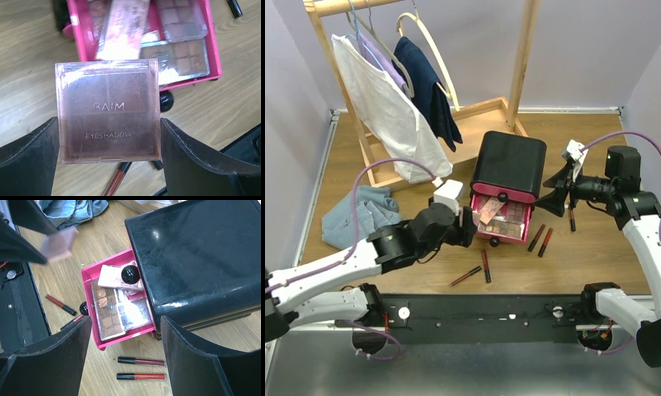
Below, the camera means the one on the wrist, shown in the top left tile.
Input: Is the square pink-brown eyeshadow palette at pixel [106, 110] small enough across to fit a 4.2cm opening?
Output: Nope.
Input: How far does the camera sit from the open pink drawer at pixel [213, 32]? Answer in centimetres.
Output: About 27cm from the camera.
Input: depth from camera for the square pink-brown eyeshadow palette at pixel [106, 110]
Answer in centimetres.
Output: Somewhere near 14cm.
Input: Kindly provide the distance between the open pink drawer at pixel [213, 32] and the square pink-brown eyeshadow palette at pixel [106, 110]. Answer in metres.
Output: I get 0.20m.
